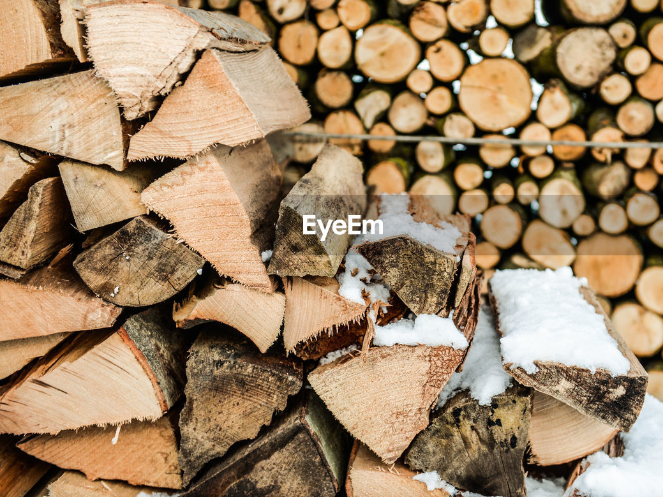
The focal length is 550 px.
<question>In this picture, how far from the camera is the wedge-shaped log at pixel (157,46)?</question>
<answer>52 centimeters</answer>
